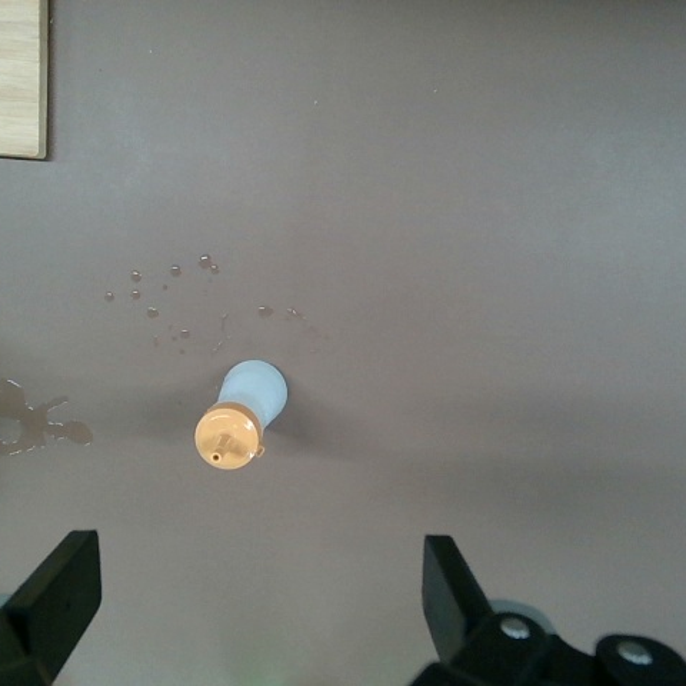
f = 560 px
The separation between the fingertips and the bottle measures 346 mm.
